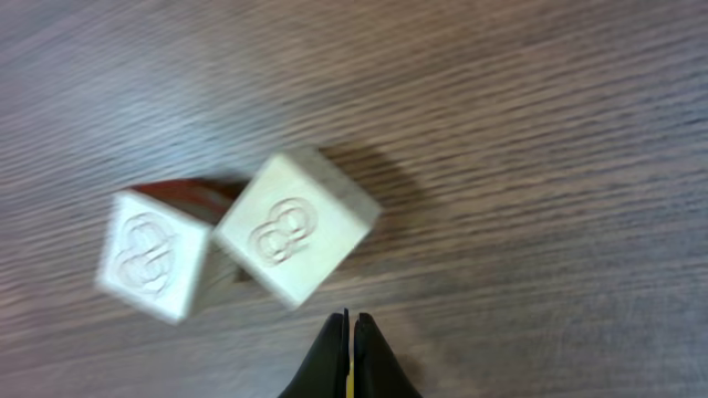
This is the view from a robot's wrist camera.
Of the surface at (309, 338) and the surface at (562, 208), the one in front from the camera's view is the surface at (562, 208).
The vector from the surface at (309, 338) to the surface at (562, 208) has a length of 0.094 meters.
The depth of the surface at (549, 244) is 0.109 meters.
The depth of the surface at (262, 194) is 0.091 meters.
